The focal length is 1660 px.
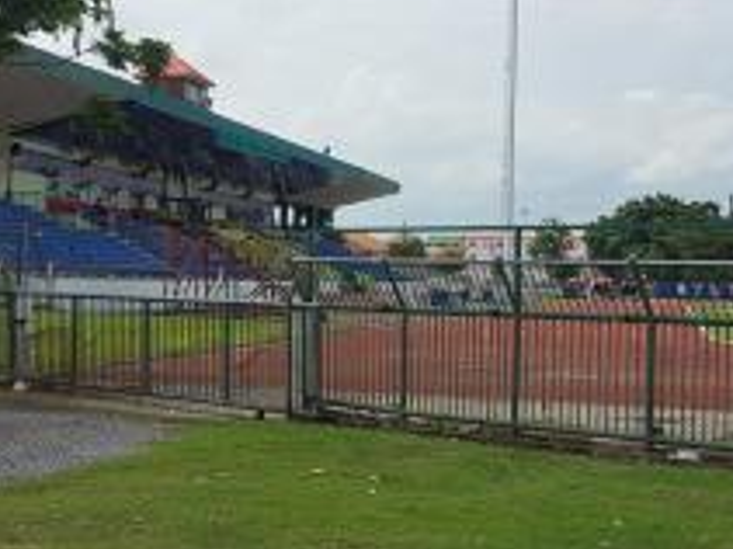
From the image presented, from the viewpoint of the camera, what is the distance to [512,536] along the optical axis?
1066cm

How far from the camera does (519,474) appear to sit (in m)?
14.1

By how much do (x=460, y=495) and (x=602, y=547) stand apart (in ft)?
8.34

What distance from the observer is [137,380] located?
21708 mm

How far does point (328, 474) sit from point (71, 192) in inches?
2173

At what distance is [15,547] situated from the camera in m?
10.2

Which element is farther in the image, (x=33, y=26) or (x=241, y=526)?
(x=33, y=26)

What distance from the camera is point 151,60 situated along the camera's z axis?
92.4 ft

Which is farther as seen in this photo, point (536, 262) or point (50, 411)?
point (50, 411)

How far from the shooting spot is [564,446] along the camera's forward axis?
16355 mm

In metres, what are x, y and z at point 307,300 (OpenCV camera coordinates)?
(-0.67, 0.29, 18.76)

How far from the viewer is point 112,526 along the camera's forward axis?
1093 centimetres

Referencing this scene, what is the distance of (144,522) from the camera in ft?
36.3

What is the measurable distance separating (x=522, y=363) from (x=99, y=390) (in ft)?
24.5

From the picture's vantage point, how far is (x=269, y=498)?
1235 cm

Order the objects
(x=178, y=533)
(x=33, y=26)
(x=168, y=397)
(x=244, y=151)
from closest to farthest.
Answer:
(x=178, y=533) → (x=168, y=397) → (x=33, y=26) → (x=244, y=151)

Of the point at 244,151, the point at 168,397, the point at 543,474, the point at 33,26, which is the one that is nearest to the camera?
the point at 543,474

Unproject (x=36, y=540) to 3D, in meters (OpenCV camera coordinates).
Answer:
(-2.09, 1.69, 10.44)

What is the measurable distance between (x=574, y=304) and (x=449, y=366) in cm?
172

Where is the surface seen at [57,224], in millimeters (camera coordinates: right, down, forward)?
(-10805, -1761, 57576)

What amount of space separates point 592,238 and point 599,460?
213 inches

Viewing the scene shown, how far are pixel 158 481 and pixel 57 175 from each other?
55225 mm

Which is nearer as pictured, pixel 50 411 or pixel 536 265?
pixel 536 265
